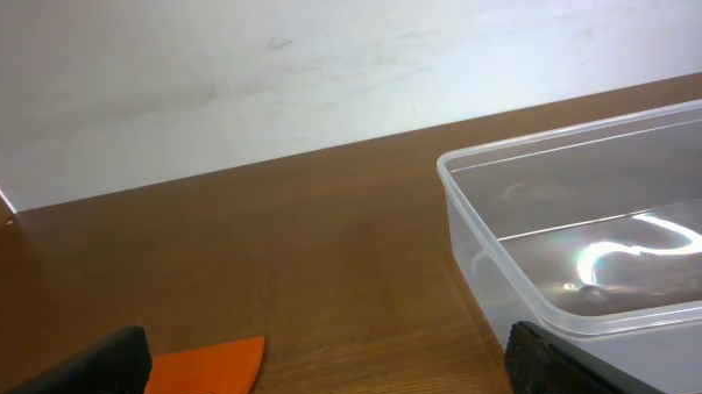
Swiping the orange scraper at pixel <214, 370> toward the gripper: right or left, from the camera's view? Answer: right
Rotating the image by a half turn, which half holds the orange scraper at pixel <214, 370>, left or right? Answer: right
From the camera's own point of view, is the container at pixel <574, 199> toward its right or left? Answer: right
